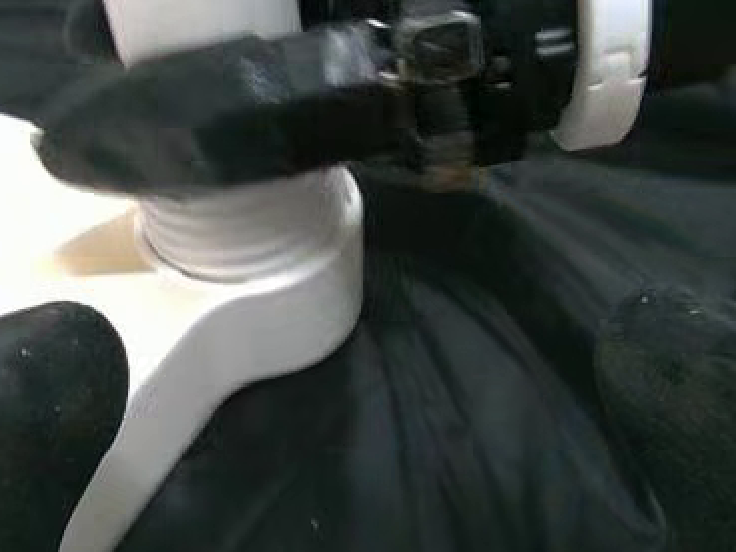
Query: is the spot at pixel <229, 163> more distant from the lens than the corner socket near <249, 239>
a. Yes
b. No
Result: b.
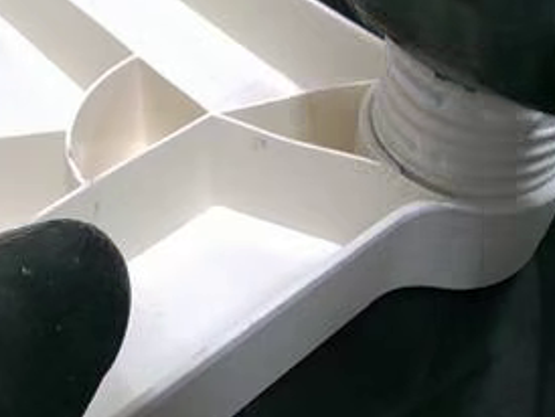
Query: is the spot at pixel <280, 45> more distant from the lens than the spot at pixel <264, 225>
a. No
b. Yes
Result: b.
